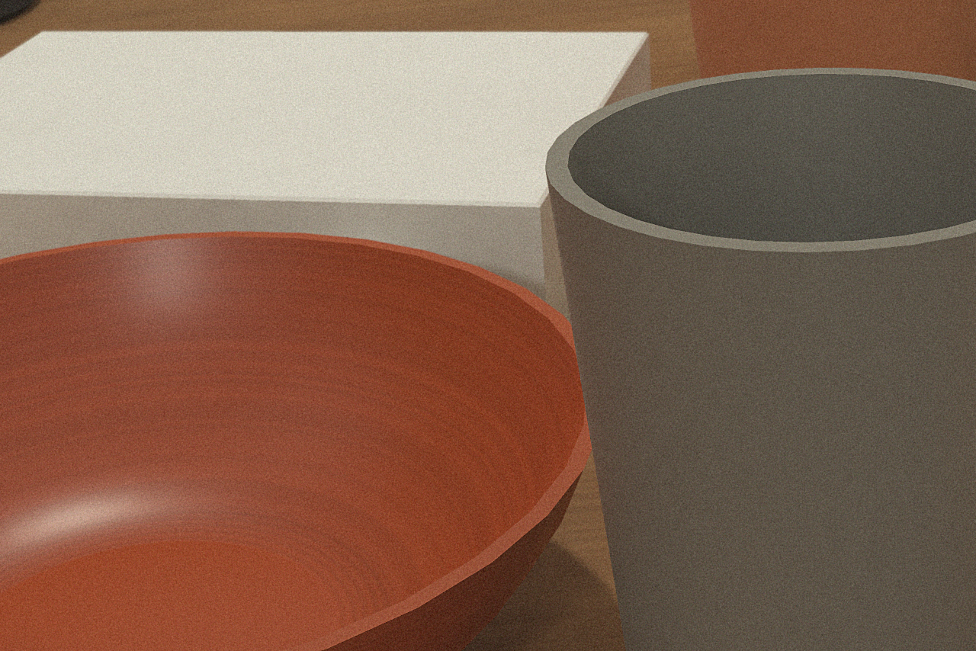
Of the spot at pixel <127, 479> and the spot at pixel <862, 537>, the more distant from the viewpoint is the spot at pixel <127, 479>.
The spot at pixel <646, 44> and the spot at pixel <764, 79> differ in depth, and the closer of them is the spot at pixel <764, 79>.
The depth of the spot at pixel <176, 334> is 42 centimeters.
